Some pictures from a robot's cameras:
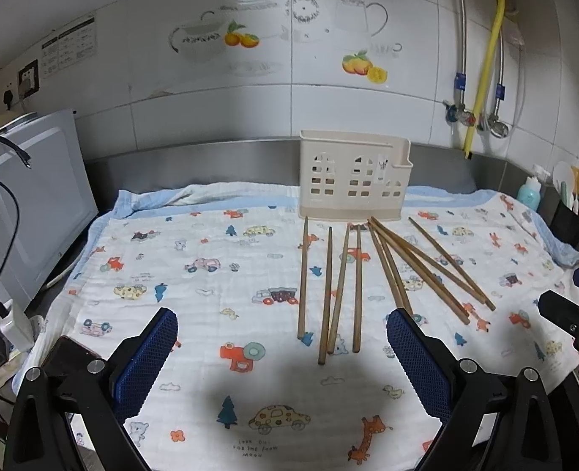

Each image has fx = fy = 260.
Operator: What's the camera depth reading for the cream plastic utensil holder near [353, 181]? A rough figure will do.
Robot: I'd say 41 cm.
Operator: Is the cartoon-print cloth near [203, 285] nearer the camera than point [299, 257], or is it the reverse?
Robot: The nearer one is the cartoon-print cloth near [203, 285].
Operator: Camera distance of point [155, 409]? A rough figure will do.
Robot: Around 17 cm.
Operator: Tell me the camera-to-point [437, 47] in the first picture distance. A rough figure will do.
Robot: 40 cm, roughly.
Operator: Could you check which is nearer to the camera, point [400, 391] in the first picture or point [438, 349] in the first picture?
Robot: Point [438, 349] in the first picture is the nearer one.
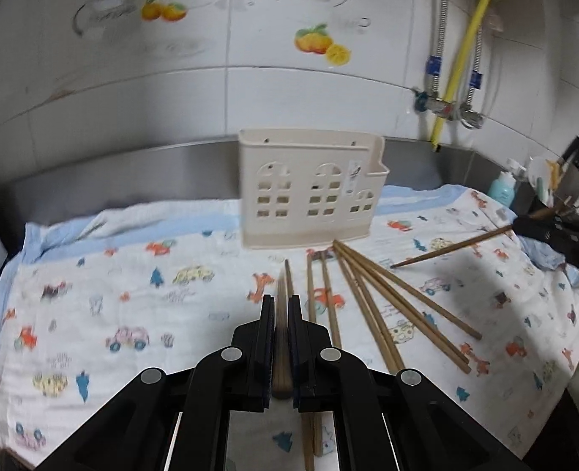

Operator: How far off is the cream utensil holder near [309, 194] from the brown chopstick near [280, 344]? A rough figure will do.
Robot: Best guess: 22 cm.
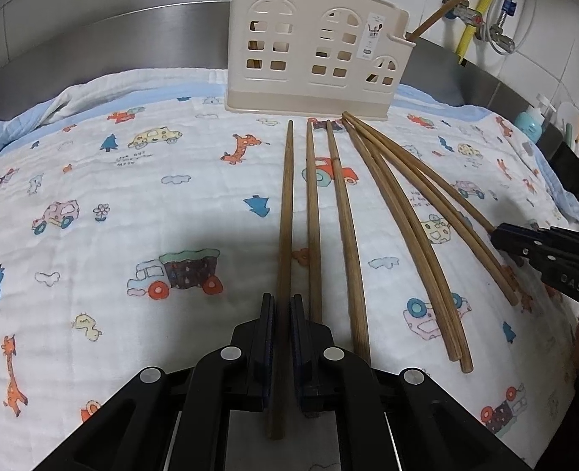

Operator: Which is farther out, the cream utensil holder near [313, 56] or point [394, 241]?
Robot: The cream utensil holder near [313, 56] is more distant.
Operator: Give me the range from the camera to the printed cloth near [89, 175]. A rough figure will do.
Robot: Depth: 16 cm.
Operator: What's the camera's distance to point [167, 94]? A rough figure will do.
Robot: Point [167, 94] sits about 25 cm away.
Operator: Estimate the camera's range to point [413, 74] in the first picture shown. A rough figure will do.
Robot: About 44 cm from the camera.
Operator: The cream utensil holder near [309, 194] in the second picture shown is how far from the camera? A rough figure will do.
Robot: Close to 31 cm.
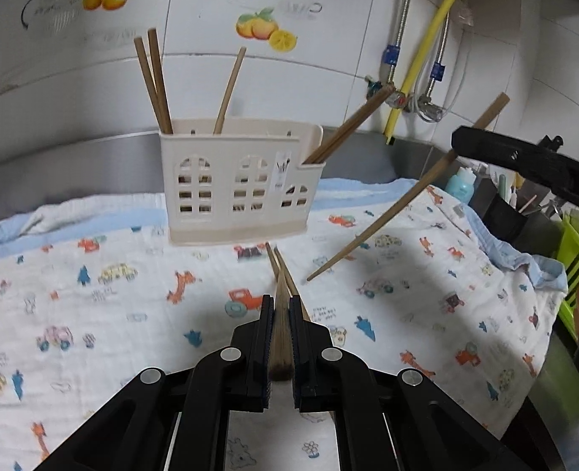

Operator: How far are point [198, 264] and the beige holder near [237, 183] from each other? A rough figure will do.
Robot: approx 10 cm
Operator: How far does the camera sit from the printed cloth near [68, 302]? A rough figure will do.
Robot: Roughly 20 cm from the viewpoint.
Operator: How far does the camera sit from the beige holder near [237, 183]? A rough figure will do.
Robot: That's 28 cm.
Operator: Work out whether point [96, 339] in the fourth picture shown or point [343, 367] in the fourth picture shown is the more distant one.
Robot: Point [96, 339] in the fourth picture shown, I'd say.
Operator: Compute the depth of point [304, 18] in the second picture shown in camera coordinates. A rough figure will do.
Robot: 29 cm, roughly.
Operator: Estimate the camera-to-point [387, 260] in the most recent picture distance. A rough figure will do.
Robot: I'd estimate 36 cm.
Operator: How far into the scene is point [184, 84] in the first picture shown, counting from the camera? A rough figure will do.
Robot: Depth: 41 cm.
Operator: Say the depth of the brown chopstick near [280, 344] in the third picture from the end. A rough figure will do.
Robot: 12 cm.
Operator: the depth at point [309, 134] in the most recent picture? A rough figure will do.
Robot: 33 cm from the camera.
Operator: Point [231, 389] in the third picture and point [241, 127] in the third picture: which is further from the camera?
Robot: Point [241, 127] in the third picture is farther.
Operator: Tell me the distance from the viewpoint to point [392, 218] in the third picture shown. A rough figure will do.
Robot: I'd estimate 18 cm.
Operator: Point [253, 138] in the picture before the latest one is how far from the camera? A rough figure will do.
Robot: Looks like 21 cm.
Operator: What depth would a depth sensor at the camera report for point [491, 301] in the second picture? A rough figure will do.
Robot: It's 29 cm away.
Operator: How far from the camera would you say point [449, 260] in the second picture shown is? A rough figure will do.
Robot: It's roughly 36 cm from the lens.
